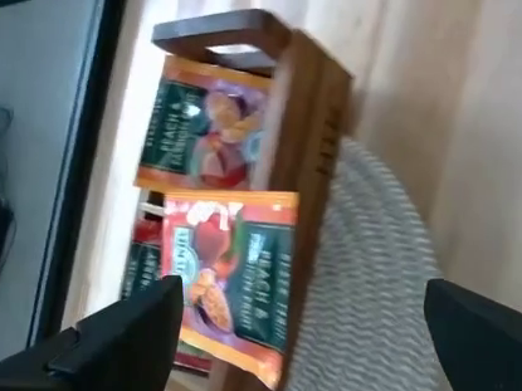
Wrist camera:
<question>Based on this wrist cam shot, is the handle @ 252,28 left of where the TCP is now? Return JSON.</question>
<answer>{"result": true}</answer>
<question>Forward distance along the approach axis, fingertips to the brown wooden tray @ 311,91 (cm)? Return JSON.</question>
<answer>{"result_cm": 8.3}</answer>
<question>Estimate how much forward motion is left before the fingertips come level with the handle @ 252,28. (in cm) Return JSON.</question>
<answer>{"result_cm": 6.9}</answer>
